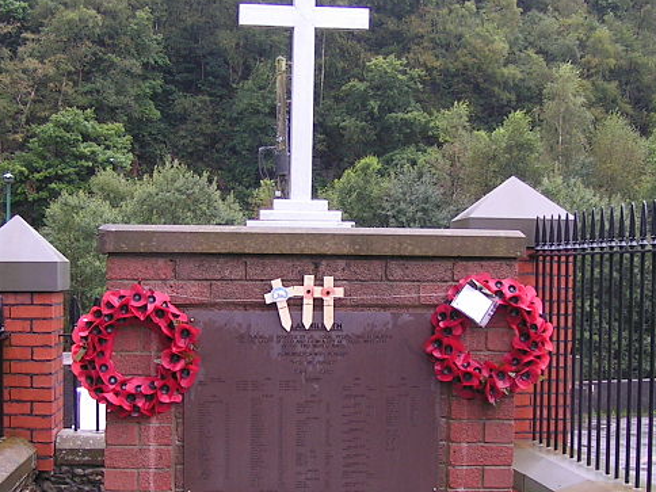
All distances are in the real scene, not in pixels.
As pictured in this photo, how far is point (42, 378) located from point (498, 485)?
376 cm

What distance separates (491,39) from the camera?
207 ft

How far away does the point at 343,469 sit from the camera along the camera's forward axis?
4310 mm

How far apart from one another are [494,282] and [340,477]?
3.64 ft

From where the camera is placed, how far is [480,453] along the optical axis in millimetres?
4371

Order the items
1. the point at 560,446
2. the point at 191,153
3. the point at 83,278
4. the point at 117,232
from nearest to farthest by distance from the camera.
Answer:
the point at 117,232
the point at 560,446
the point at 83,278
the point at 191,153

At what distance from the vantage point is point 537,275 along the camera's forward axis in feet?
21.7

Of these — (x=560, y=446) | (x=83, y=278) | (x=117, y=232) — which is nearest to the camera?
(x=117, y=232)

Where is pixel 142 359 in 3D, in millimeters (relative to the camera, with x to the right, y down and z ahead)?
(-804, 495, 4211)

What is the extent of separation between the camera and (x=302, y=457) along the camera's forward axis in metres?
4.30

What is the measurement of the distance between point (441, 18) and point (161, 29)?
18415mm

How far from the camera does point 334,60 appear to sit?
204ft

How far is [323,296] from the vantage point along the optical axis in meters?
4.31

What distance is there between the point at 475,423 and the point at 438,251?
795mm

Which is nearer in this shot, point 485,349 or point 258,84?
point 485,349

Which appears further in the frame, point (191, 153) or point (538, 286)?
point (191, 153)

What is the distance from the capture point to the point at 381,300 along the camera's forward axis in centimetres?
438

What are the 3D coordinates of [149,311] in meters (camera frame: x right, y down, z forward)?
(-0.76, 0.28, 4.14)

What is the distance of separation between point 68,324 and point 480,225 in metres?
3.34

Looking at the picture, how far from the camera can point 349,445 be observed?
432 cm

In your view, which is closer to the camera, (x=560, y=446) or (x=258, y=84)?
(x=560, y=446)

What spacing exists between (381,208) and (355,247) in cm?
3618

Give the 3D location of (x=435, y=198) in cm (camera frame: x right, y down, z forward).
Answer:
(433, -190, 3934)
